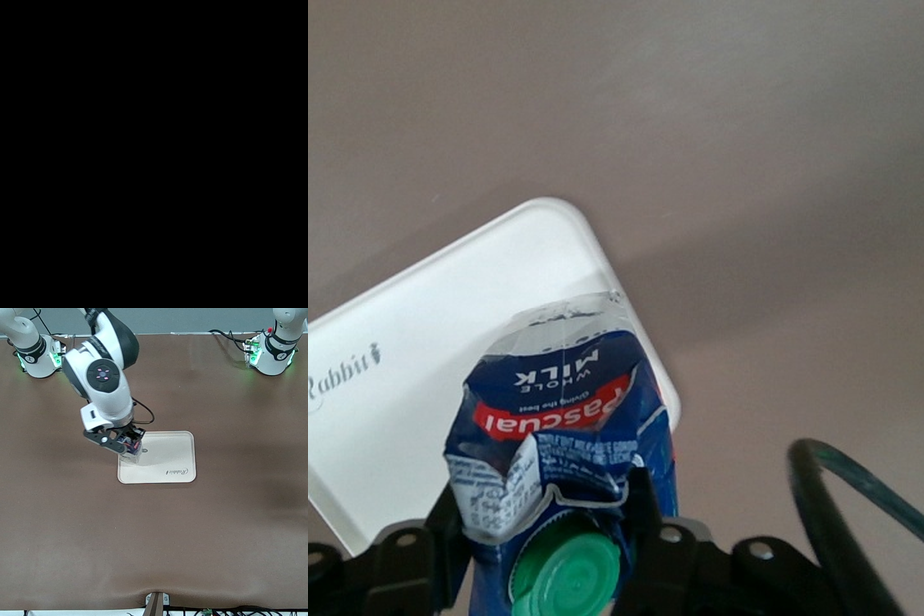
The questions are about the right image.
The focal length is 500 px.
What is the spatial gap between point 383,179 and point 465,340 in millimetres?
132

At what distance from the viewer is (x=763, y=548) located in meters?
0.11

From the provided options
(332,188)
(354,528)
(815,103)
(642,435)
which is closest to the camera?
(642,435)

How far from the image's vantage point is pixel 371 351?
0.37 meters

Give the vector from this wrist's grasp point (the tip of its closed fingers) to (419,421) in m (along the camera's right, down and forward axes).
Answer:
(-0.134, 0.030, 0.220)

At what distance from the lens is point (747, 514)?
443 mm

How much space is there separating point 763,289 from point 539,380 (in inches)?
11.20

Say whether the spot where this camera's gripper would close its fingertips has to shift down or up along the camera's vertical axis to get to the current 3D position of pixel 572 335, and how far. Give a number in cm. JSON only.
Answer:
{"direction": "up", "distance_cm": 5.0}

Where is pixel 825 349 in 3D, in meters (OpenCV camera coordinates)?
(0.170, 0.034, 0.414)

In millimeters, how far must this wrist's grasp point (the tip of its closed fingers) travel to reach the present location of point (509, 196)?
250

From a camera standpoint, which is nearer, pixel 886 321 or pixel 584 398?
pixel 584 398

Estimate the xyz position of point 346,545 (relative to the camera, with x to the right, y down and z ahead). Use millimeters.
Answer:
(-224, 199, 396)

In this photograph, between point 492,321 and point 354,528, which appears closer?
point 492,321

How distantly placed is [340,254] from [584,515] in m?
0.32

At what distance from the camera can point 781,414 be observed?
0.42 metres

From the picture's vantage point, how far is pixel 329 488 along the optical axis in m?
0.39

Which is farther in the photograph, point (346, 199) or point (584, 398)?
point (346, 199)

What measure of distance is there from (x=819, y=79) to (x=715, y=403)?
25.6 centimetres

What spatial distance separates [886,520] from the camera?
0.45 m

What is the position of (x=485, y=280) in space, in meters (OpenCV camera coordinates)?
(-0.097, -0.021, 0.364)

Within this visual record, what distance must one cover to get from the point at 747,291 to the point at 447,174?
9.61 inches

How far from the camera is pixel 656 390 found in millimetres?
154

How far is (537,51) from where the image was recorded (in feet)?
1.12

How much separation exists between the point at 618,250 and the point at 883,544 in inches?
14.04

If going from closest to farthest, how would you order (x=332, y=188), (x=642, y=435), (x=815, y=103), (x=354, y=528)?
(x=642, y=435) < (x=332, y=188) < (x=815, y=103) < (x=354, y=528)

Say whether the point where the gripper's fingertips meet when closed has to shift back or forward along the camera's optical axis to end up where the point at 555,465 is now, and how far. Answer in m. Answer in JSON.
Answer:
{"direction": "back", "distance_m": 0.037}

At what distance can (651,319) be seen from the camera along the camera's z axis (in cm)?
39.3
